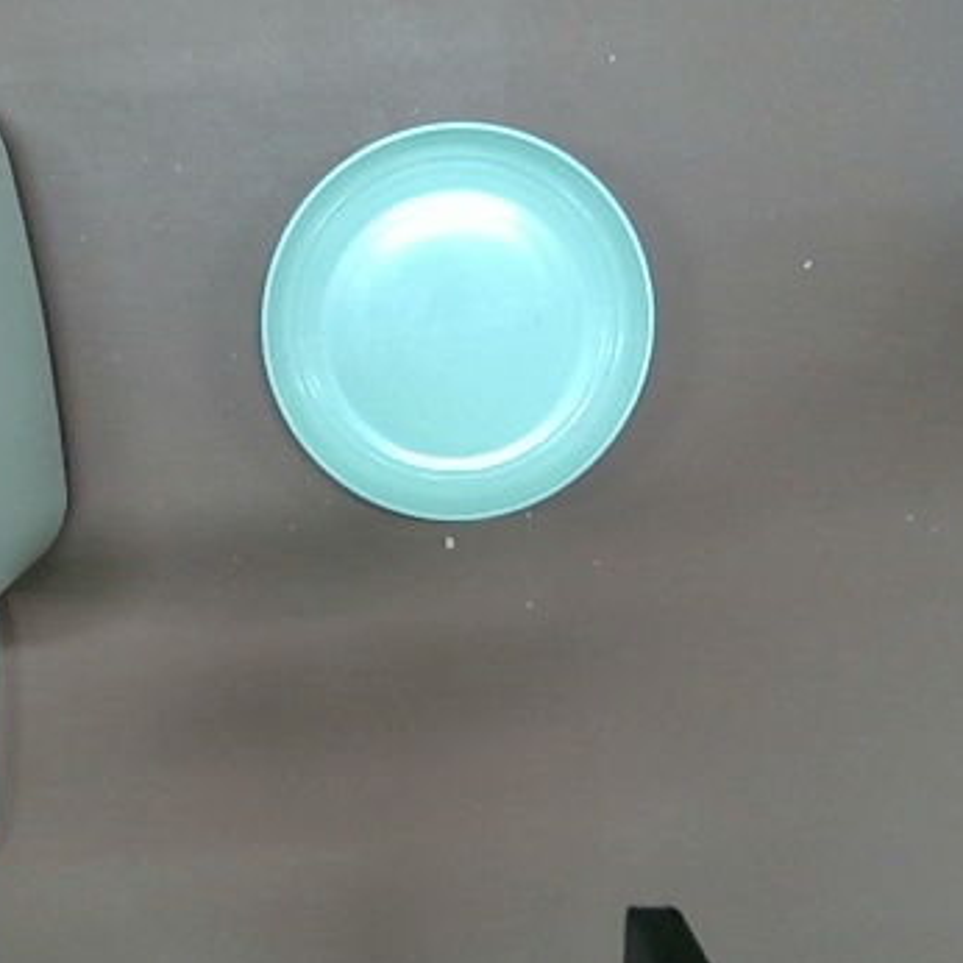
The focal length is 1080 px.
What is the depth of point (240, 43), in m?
0.534
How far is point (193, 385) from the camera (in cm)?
57.2
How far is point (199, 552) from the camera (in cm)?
59.2
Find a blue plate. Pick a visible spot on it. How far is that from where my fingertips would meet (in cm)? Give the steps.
Where the fingertips would meet: pixel (311, 928), depth ≈ 16.4 cm
Blue plate: pixel (460, 301), depth ≈ 56.0 cm
Ahead = object depth - fingertip depth = 56.0 - 16.4 = 39.6 cm
Right of the fingertips ≈ 5.3 cm
Down from the fingertips ≈ -17.6 cm
Straight-line distance = sqrt(ahead^2 + right^2 + down^2) = sqrt(39.6^2 + 5.3^2 + (-17.6)^2) = 43.7 cm
